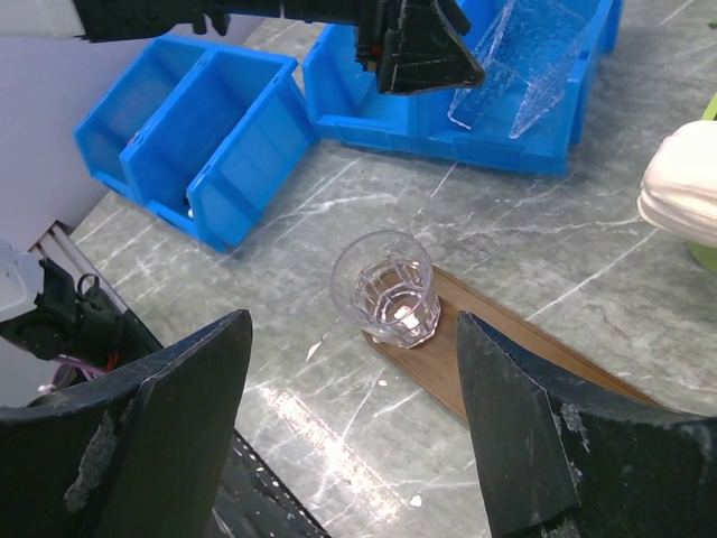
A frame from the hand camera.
camera proximity the tray near (448,350) vs the point at (191,411): point at (191,411)
the point at (478,424) → the tray near (448,350) length (mm): 288
the point at (441,483) distance to camera (mm): 376
farther object (the point at (123,84) | the point at (478,424)): point at (123,84)
